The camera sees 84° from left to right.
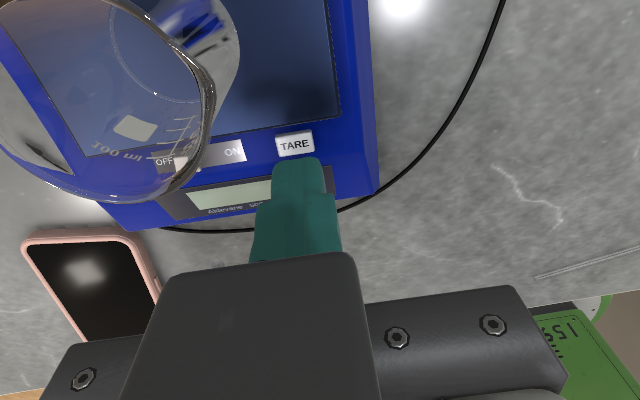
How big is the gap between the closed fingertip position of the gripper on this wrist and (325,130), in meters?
0.033

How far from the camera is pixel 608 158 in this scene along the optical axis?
9.45 inches

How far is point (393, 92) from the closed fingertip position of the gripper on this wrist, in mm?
90

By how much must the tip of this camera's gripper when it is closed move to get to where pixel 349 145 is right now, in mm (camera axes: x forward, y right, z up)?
(20, 23, 21)

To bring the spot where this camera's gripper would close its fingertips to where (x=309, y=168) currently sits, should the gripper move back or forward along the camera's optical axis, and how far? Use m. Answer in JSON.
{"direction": "back", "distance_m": 0.018}

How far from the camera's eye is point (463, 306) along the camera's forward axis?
0.069m

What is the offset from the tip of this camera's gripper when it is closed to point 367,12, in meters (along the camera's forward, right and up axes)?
(0.009, 0.031, 0.082)

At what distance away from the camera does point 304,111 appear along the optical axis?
0.158 metres

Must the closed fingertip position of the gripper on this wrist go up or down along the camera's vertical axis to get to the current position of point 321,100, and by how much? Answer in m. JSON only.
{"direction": "up", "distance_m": 0.037}

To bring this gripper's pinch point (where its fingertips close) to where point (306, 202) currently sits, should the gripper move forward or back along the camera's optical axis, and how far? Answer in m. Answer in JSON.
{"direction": "back", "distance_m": 0.037}

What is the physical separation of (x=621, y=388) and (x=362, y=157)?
28.26 inches

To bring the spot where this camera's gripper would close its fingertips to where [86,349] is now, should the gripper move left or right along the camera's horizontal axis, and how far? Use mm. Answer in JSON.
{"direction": "left", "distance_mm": 41}

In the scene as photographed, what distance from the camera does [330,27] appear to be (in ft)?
0.459

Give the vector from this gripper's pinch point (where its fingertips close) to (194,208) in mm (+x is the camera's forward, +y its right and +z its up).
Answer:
(50, -66, -12)

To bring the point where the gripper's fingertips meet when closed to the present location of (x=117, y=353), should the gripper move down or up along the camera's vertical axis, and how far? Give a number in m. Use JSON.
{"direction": "down", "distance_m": 0.038}

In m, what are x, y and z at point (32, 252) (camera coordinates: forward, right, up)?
(0.249, -0.202, -0.037)

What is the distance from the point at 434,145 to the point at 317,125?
0.308ft

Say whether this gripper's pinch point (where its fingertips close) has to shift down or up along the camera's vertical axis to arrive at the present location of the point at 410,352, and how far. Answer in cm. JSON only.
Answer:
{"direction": "down", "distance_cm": 3.4}

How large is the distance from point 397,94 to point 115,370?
18.7cm

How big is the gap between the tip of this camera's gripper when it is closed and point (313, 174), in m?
0.023
